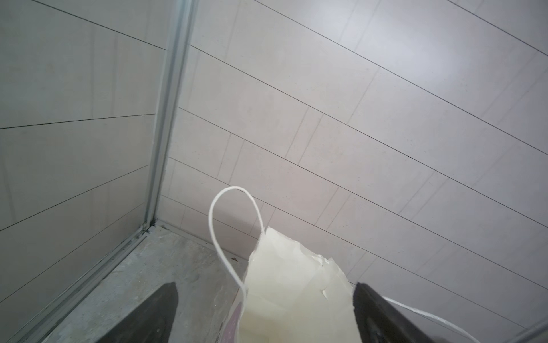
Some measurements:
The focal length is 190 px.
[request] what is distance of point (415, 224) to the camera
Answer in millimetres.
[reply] 520mm
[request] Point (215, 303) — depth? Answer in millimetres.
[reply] 462mm
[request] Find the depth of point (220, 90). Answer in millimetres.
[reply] 466mm
